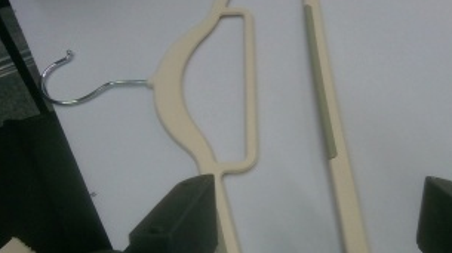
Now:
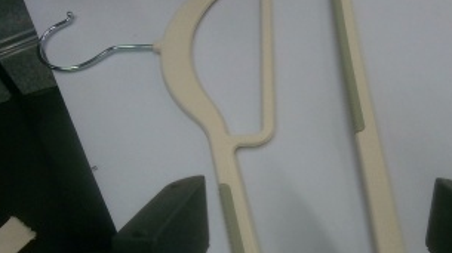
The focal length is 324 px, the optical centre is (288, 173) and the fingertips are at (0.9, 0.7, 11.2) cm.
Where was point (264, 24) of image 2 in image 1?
[247, 61]
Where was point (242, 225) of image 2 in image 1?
[228, 244]
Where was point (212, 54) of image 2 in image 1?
[200, 88]
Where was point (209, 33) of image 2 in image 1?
[197, 70]
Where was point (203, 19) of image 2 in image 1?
[192, 58]
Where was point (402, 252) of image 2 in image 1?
out of view
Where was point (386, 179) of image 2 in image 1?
[356, 200]
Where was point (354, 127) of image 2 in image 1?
[328, 154]
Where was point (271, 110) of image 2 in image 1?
[254, 139]
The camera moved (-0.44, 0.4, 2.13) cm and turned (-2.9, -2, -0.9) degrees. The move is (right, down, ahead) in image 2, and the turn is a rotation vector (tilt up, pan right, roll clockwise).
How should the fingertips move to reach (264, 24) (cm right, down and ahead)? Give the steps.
In image 1: (247, 61)
Lens distortion: small
Without the rotation = (247, 61) rotated by (2.9, 2, 0.9) degrees = (260, 42)
Disparity in y = 42 - 24 = 18 px
Pixels from centre = 42 - 173 = -131 px
Depth = (focal length * move down - pixels from centre * move ahead) / disparity = (324 * 0.4 - (-131) * 2.13) / 18 = (129.6 - (-279.03)) / 18 = 408.63 / 18 = 22.7 cm
Right of the camera = (x - centre x) * depth / focal length = (264 - 288) * 22.7 / 324 = -1.7 cm
Down from the camera = (y - centre y) * depth / focal length = (24 - 173) * 22.7 / 324 = -10.4 cm
From the fingertips = (right, down, depth) - fingertips = (-1.7, -10.4, 22.7) - (0.9, 0.7, 11.2) = (-2.6, -11.1, 11.5) cm
Would the fingertips close on that exact spot? no
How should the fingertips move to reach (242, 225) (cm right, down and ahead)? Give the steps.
In image 1: (228, 244)
Lens distortion: small
Without the rotation = (228, 244) rotated by (2.9, 2, 0.9) degrees = (239, 226)
Disparity in x = 239 - 242 = -3 px, too small to triangulate
Depth ~ 15.5 cm
Right of the camera = (x - centre x) * depth / focal length = (242 - 288) * 15.5 / 324 = -2.2 cm
Down from the camera = (y - centre y) * depth / focal length = (225 - 173) * 15.5 / 324 = 2.5 cm
From the fingertips = (right, down, depth) - fingertips = (-2.2, 2.5, 15.5) - (0.9, 0.7, 11.2) = (-3.1, 1.8, 4.3) cm
Would the fingertips close on that exact spot? no
